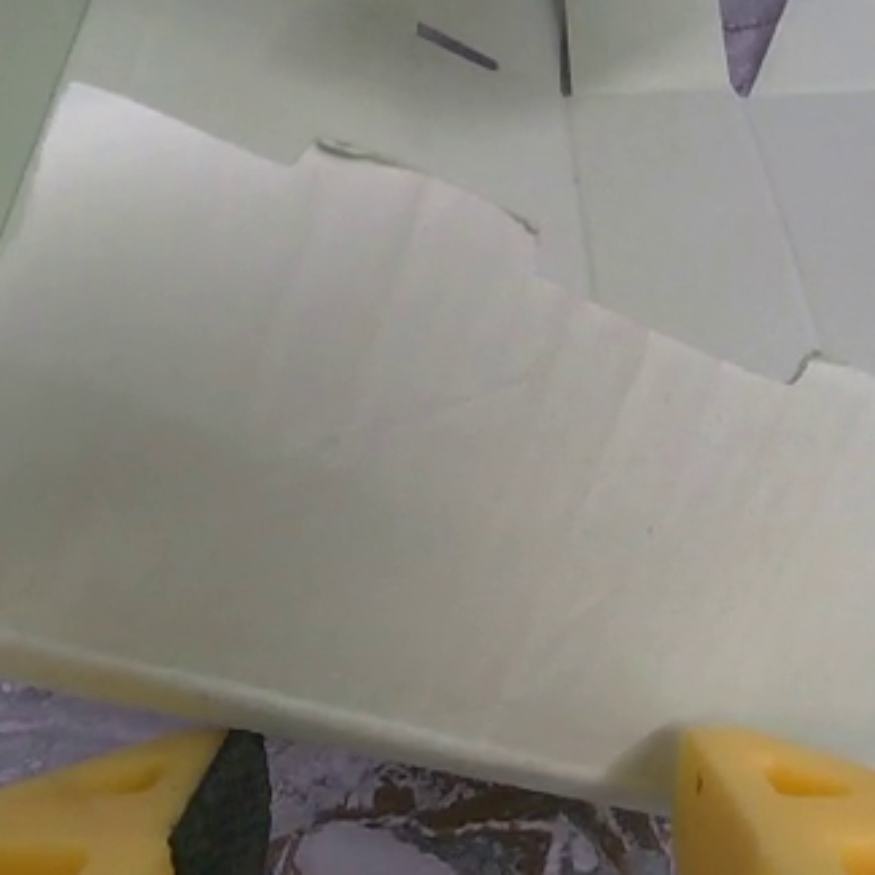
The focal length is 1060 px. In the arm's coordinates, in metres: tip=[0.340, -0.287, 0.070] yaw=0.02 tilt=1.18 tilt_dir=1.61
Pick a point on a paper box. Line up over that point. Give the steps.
Paper box: pixel (300, 372)
Spot straight below the gripper: (461, 786)
Offset right in the picture ≈ -0.010 m
Offset up in the picture ≈ 0.015 m
Picture right, in the arm's axes = (cos(yaw), sin(yaw)) = (cos(0.02), sin(0.02)) = (1.000, 0.020)
Picture up, in the arm's axes = (-sin(yaw), cos(yaw)) = (-0.020, 1.000)
Move = offset right × picture right + offset up × picture up = -0.010 × (1.000, 0.020) + 0.015 × (-0.020, 1.000) = (-0.010, 0.015) m
New position = tip + move = (0.340, -0.287) + (-0.010, 0.015) = (0.330, -0.272) m
Length of the move = √((-0.010)² + 0.015²) = 0.018 m
Lined up already (within 0.02 m)? 0.018 < 0.02, so yes
